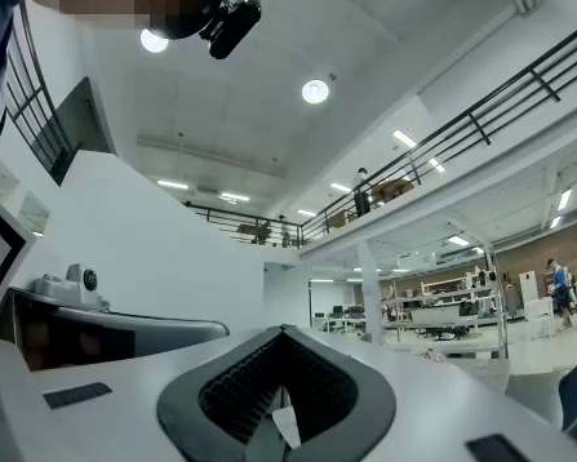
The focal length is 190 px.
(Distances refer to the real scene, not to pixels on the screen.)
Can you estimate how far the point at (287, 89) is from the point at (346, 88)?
approximately 5 ft
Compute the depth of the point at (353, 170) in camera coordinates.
approximately 19 ft
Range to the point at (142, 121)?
approximately 14 ft
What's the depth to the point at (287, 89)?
approximately 13 ft
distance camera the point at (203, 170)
approximately 20 ft
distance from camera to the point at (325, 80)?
approximately 12 ft
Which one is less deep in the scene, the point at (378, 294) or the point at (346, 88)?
the point at (378, 294)
